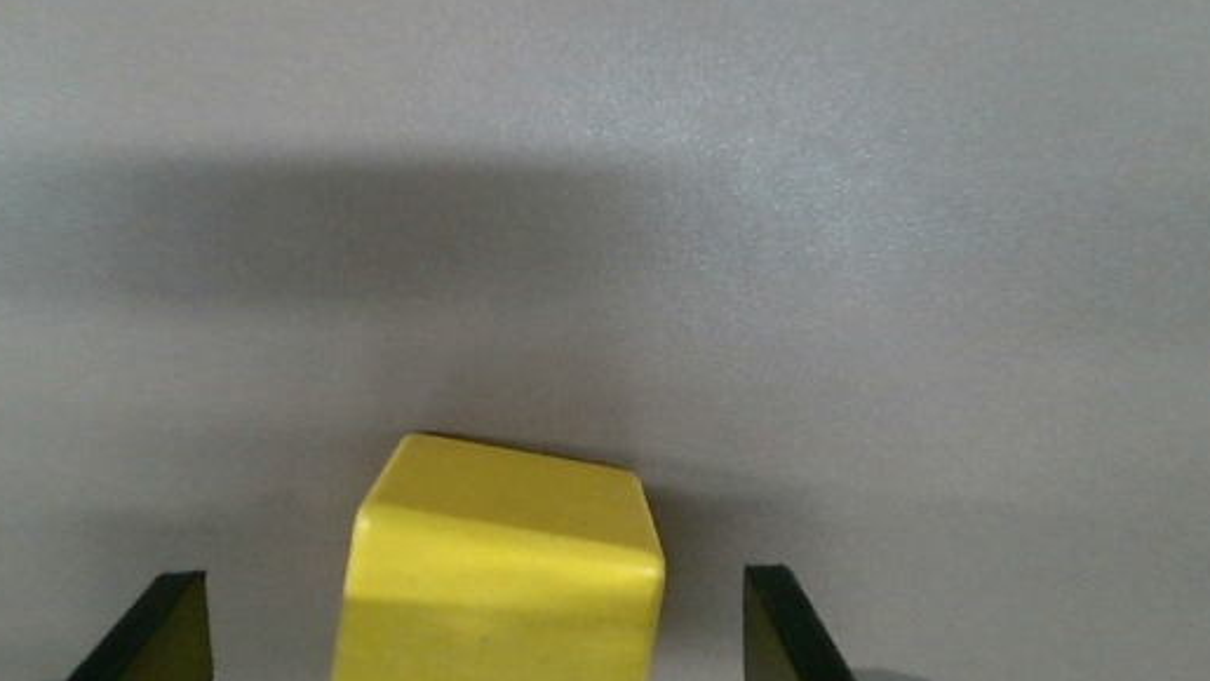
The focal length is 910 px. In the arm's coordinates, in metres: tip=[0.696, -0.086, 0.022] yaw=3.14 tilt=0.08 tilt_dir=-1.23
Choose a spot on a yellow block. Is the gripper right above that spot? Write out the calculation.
Yellow block: pixel (496, 656)
Spot straight below the gripper: (477, 585)
Offset right in the image ≈ 0.004 m
Offset up in the image ≈ -0.005 m
Image right, in the arm's axes = (cos(yaw), sin(yaw)) = (cos(3.14), sin(3.14)) = (-1.000, 0.002)
Image up, in the arm's axes = (-sin(yaw), cos(yaw)) = (-0.002, -1.000)
Move = offset right × image right + offset up × image up = 0.004 × (-1.000, 0.002) + (-0.005) × (-0.002, -1.000) = (-0.004, 0.005) m
Target = tip + move = (0.696, -0.086) + (-0.004, 0.005) = (0.692, -0.081) m
Length of the move = √((-0.004)² + 0.005²) = 0.006 m
Lined up (within 0.02 m)? 0.006 < 0.02, so yes
